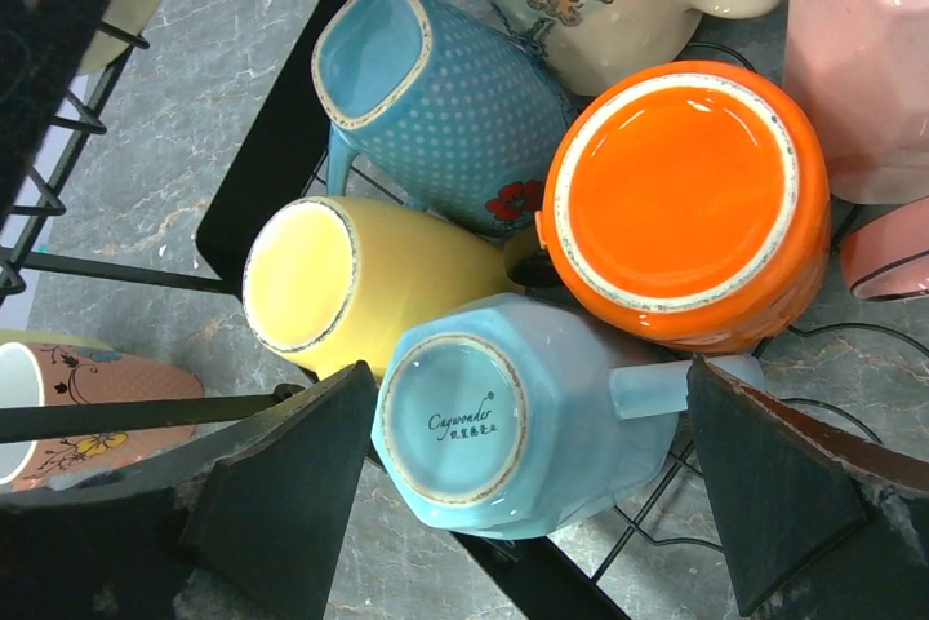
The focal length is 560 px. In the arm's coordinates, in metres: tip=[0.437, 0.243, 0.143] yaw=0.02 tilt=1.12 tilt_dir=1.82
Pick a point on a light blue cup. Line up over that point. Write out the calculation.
Light blue cup: pixel (532, 403)
Where the gripper would land: (529, 374)
Offset right in the picture ≈ 0.003 m
Offset up in the picture ≈ -0.007 m
Picture right, in the arm's axes = (cos(yaw), sin(yaw)) = (cos(0.02), sin(0.02)) = (1.000, 0.020)
Picture up, in the arm's axes = (-sin(yaw), cos(yaw)) = (-0.020, 1.000)
Move = offset right × picture right + offset up × picture up = 0.003 × (1.000, 0.020) + (-0.007) × (-0.020, 1.000) = (0.003, -0.007) m
Goal = tip + move = (0.437, 0.243) + (0.003, -0.007) = (0.440, 0.236) m
Length of the move = √(0.003² + (-0.007)²) = 0.008 m
Lined up already (within 0.02 m)? 0.008 < 0.02, so yes
